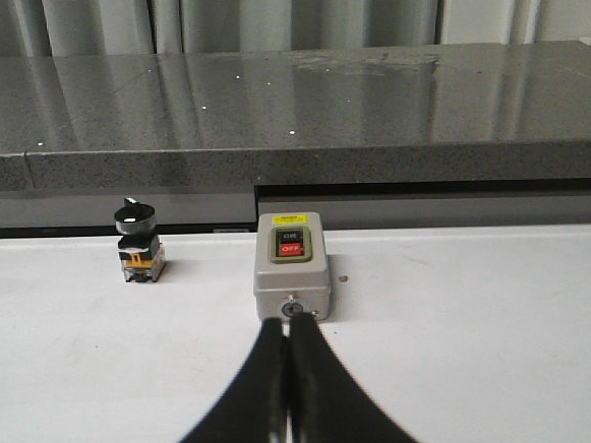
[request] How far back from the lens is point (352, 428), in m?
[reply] 0.070 m
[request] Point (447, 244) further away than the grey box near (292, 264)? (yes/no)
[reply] yes
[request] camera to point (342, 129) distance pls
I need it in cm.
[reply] 54.9 cm
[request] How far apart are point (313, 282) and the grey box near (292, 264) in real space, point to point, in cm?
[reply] 2.2 cm
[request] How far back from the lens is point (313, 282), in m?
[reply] 0.387 m
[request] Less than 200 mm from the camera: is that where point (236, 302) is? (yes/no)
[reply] no
